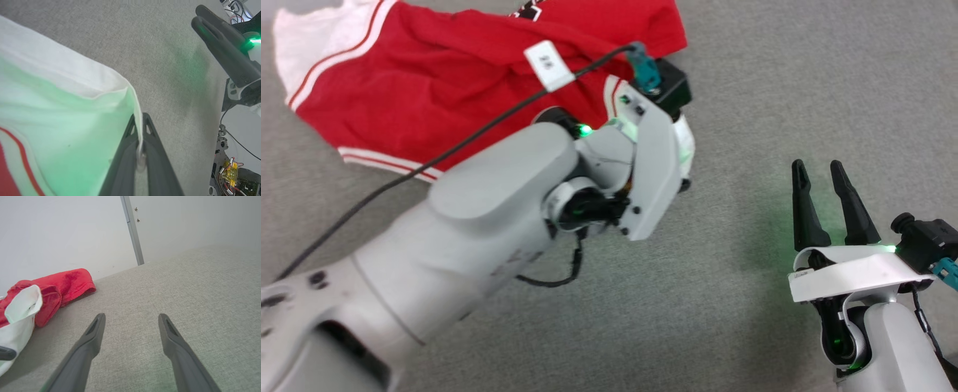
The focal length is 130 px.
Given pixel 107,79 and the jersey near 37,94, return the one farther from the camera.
Pixel 107,79
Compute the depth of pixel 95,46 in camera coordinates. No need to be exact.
0.16 m
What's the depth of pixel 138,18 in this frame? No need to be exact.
0.19 m
